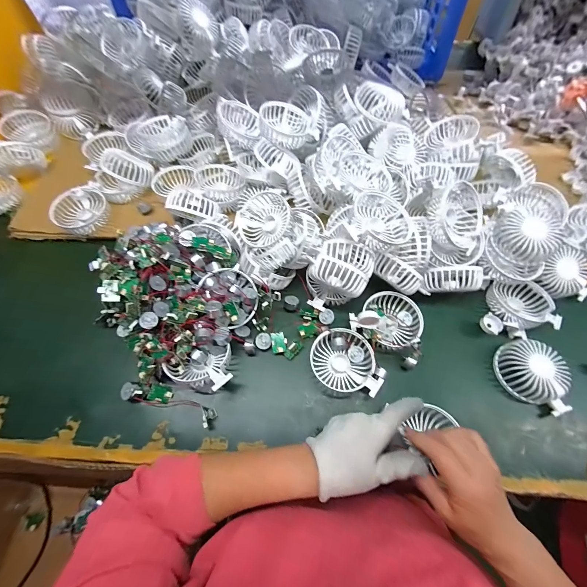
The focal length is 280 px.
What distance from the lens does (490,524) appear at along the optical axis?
24.6cm

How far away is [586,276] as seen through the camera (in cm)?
43.0

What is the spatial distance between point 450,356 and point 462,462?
0.270m

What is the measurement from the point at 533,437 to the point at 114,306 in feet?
2.024

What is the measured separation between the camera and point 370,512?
0.326m

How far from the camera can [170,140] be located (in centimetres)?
54.1

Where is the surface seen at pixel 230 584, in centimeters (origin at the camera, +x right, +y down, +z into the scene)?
(-4.6, 21.6, 20.8)

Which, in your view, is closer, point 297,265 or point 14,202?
point 297,265

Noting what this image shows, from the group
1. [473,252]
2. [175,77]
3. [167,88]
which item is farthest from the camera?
[175,77]

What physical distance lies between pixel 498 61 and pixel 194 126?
749 mm

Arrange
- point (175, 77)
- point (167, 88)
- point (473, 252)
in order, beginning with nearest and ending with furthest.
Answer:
point (473, 252)
point (167, 88)
point (175, 77)

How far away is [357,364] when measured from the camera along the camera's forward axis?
0.398m

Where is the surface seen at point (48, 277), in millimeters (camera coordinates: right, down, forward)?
(-419, -28, 494)

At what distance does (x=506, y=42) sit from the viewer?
0.658m

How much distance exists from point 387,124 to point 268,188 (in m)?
0.235

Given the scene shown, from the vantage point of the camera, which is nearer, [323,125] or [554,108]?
[323,125]

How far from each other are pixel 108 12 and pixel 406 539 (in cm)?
104.2

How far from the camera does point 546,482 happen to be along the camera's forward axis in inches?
13.01

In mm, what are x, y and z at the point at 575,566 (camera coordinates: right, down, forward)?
(816, 788, 778)

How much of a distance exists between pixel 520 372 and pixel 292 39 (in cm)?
77.5

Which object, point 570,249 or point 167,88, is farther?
point 167,88

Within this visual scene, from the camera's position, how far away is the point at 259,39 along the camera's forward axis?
23.10 inches

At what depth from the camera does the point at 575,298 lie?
0.442 metres
